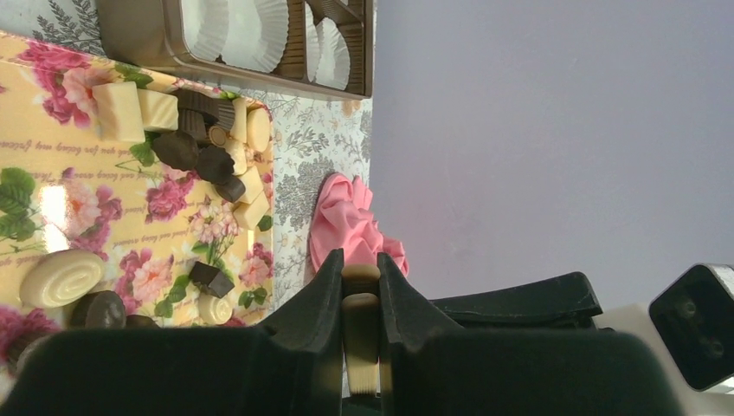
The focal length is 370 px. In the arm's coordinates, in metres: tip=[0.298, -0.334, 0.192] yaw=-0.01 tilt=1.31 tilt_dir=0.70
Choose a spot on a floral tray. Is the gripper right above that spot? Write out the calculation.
Floral tray: pixel (93, 197)
Where the gripper would land: (66, 224)
Error right in the image ≈ 0.017 m
Error up in the image ≈ 0.013 m
Image right, in the arm's axes = (cos(yaw), sin(yaw)) = (cos(-0.01), sin(-0.01)) = (1.000, -0.010)
Image up, in the arm's axes = (-sin(yaw), cos(yaw)) = (0.010, 1.000)
Move = error right * image right + error up * image up = 0.017 * (1.000, -0.010) + 0.013 * (0.010, 1.000) = (0.017, 0.013) m
New position = tip + move = (0.298, -0.334) + (0.017, 0.013) = (0.315, -0.321) m
Length of the move = sqrt(0.017^2 + 0.013^2) = 0.021 m
Lined up (within 0.02 m)? 0.021 >= 0.02, so no
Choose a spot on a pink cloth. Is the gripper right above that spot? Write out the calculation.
Pink cloth: pixel (344, 230)
Where the gripper would land: (66, 224)
Error right in the image ≈ 0.291 m
Error up in the image ≈ -0.065 m
Image right, in the arm's axes = (cos(yaw), sin(yaw)) = (cos(-0.01), sin(-0.01)) = (1.000, -0.010)
Image up, in the arm's axes = (-sin(yaw), cos(yaw)) = (0.010, 1.000)
Move = error right * image right + error up * image up = 0.291 * (1.000, -0.010) + (-0.065) * (0.010, 1.000) = (0.290, -0.068) m
New position = tip + move = (0.298, -0.334) + (0.290, -0.068) = (0.588, -0.402) m
Length of the move = sqrt(0.290^2 + (-0.068)^2) = 0.298 m
Lined up (within 0.02 m)? 0.298 >= 0.02, so no
